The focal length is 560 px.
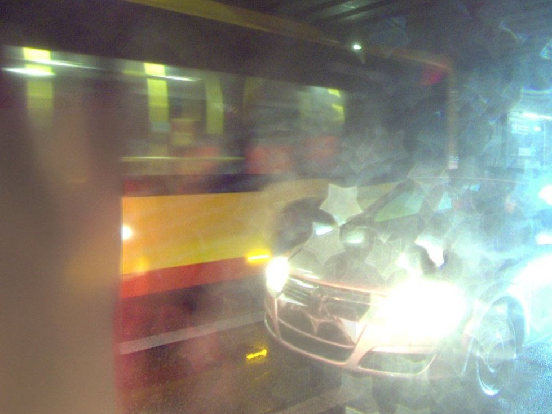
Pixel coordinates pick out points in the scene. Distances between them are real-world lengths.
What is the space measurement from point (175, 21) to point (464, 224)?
3.08 meters

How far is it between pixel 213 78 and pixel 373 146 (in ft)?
7.79

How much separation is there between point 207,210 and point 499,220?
2.59 metres

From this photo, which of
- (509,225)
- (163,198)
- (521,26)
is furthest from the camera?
(521,26)

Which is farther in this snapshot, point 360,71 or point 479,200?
point 360,71

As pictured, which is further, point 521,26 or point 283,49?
point 521,26

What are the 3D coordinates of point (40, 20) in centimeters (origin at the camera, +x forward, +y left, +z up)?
(421, 181, 138)

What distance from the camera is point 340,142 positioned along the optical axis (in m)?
8.04

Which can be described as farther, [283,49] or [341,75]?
[341,75]

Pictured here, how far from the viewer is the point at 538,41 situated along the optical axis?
1828 cm

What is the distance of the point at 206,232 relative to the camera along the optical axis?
5378 millimetres

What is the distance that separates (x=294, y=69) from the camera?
20.4ft

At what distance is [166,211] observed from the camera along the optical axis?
16.6 ft

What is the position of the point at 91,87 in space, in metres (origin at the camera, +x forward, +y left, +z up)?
(5.22, 1.75, 1.09)

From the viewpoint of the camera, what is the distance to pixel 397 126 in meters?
7.39

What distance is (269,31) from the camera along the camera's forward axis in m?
5.86

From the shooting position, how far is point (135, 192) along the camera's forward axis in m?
4.80

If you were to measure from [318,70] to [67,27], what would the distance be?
2.95 meters

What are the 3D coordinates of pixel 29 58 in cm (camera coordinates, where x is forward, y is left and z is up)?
(494, 221, 128)

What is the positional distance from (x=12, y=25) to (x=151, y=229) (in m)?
1.93

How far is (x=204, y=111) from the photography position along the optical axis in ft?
20.4

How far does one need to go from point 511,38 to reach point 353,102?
45.9 feet

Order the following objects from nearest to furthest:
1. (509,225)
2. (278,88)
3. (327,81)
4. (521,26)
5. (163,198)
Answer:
(509,225) < (163,198) < (327,81) < (278,88) < (521,26)
